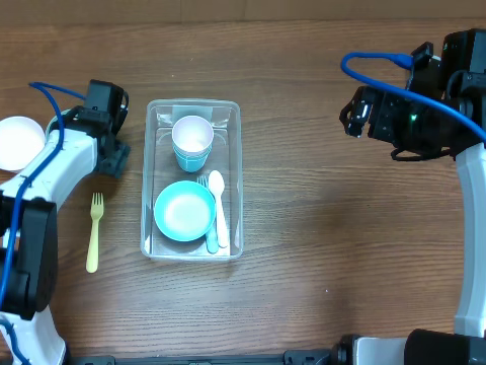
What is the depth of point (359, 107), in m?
0.622
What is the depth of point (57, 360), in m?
0.664
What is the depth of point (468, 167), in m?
0.451
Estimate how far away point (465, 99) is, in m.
0.456
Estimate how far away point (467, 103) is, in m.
0.451
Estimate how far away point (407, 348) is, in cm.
49.3
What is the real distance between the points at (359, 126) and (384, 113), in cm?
3.6
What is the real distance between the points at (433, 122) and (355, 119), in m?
0.106
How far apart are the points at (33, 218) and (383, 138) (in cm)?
45.0
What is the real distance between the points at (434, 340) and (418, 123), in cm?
26.1
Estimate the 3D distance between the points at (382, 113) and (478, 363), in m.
0.329
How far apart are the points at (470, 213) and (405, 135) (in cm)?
16.8
